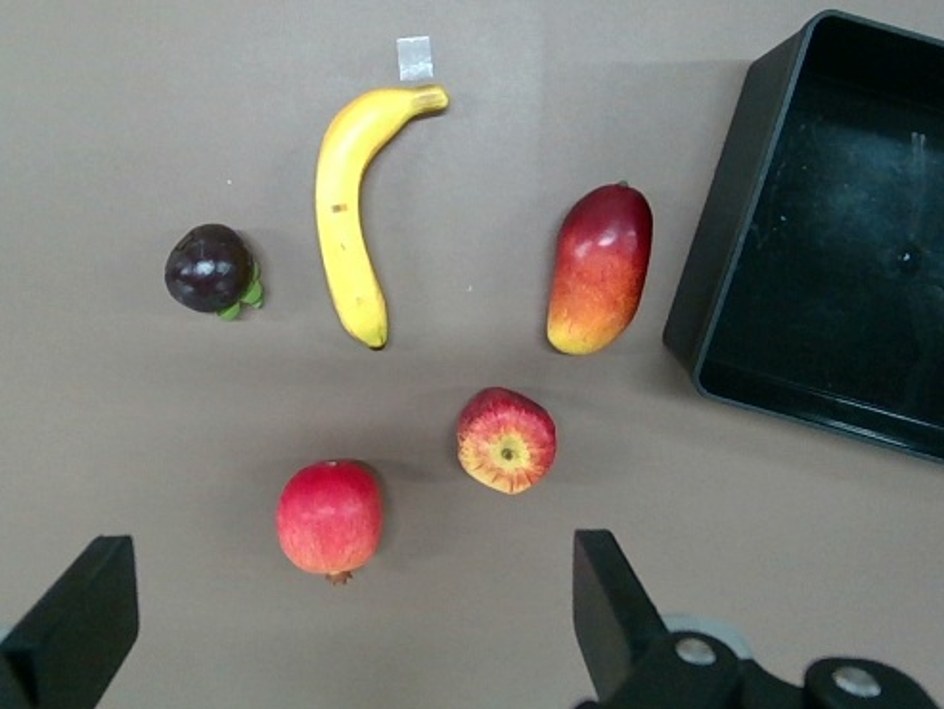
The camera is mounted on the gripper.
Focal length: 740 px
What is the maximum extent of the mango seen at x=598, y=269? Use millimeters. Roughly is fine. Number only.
115
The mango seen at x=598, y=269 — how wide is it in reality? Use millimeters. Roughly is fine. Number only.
62
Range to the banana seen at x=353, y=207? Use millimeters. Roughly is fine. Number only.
510
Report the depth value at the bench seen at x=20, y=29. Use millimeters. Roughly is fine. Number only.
538
